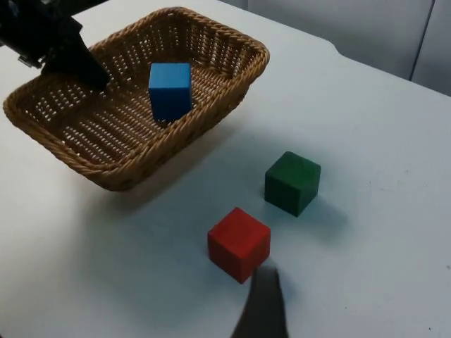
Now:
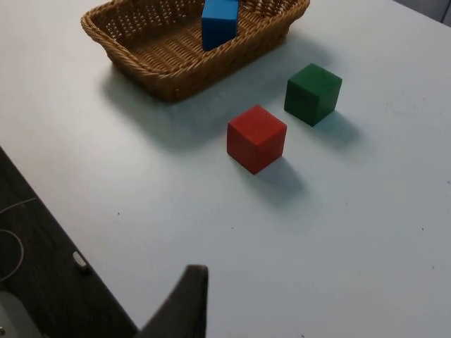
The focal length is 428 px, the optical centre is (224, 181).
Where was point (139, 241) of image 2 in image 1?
out of view
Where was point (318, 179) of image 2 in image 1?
[310, 281]
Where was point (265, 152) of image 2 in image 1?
[250, 260]
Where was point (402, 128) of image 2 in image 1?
[389, 208]
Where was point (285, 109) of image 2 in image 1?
[266, 199]
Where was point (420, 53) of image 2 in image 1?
[395, 118]
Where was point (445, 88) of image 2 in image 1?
[426, 156]
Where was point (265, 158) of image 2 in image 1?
[251, 265]
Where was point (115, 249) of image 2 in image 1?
out of view
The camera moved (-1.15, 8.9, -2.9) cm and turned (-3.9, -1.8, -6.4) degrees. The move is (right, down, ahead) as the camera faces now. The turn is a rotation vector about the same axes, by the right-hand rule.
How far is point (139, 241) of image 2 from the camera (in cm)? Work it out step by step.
Match in image 1: out of view, so can't triangulate
Depth by eye ~ 44.1 cm
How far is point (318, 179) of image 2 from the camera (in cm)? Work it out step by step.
Match in image 1: (310, 281)
Lens distortion: small
Without the rotation = (310, 281) rotated by (3.9, 1.8, 6.4) degrees = (313, 261)
Shift in y = 261 - 179 = 82 px
Pixels from centre = 261 - 181 = 80 px
Depth = (focal length * move down - pixels from centre * move ahead) / shift = (428 * 8.9 - 80 * (-2.9)) / 82 = (3809.2 - (-232)) / 82 = 4041.2 / 82 = 49.3 cm
